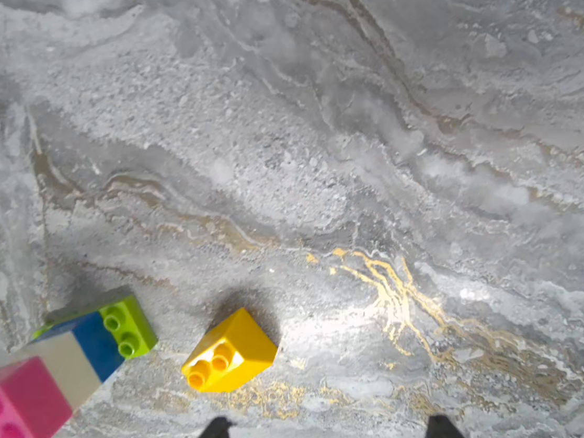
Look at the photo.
What's the camera's distance to the loose yellow brick @ <230, 350>, in inches? about 6.9 inches
How much distance separates the camera from the spot at pixel <200, 85>, in inches? about 6.9 inches
How far is the spot at pixel <173, 318> away from the spot at pixel <200, 85>, in inches? about 4.7 inches
